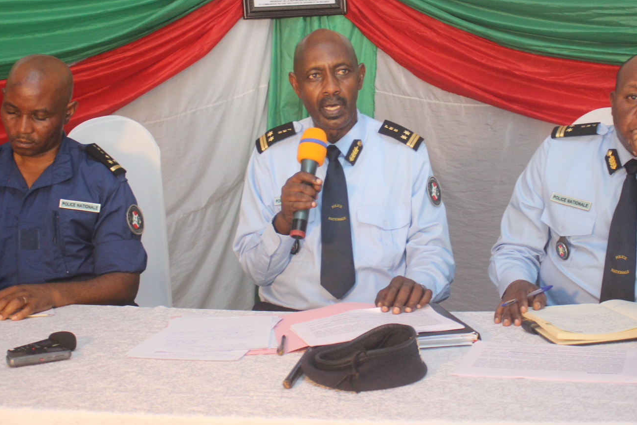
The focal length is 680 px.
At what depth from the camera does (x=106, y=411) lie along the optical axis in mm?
1255

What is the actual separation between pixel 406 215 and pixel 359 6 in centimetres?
129

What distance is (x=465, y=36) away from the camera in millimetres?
3072

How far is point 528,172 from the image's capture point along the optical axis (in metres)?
2.47

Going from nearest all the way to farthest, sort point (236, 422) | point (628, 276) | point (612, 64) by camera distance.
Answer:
point (236, 422)
point (628, 276)
point (612, 64)

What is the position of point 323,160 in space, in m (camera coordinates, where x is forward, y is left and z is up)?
(2.22, -0.02, 0.17)

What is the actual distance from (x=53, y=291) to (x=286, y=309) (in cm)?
84

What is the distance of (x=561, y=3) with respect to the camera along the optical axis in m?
2.89

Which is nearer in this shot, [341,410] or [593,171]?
[341,410]

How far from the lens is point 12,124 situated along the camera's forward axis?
2.25m

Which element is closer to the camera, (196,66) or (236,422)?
(236,422)

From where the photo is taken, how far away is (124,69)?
120 inches

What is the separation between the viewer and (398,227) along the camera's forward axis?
246 centimetres

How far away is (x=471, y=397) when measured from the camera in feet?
4.17

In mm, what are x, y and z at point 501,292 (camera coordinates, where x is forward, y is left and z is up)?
(2315, -623, -271)

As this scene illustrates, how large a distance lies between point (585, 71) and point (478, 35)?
1.62 ft

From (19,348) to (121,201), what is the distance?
2.87ft

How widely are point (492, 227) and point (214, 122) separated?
4.79ft

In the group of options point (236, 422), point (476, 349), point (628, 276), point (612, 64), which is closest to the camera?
point (236, 422)

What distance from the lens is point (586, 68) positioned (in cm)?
294

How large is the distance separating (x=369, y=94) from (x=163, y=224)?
1.28 metres

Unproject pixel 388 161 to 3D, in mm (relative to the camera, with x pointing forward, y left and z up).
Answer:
(2532, -262, 191)

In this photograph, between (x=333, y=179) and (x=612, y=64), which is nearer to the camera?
(x=333, y=179)
